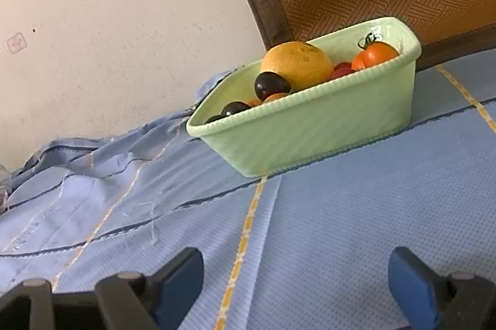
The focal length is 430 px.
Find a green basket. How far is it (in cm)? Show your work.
Position in the image: (354, 110)
Edges: (200, 137), (415, 66)
Size in pixels = √((415 − 200)² + (137 − 66)²) = 226 px
Physical size ≈ 14.7 cm
Depth = focal length × physical size ÷ size in pixels = 430 × 14.7 ÷ 226 = 28.0 cm
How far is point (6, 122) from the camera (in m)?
0.571
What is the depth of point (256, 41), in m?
0.528
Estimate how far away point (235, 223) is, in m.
0.255
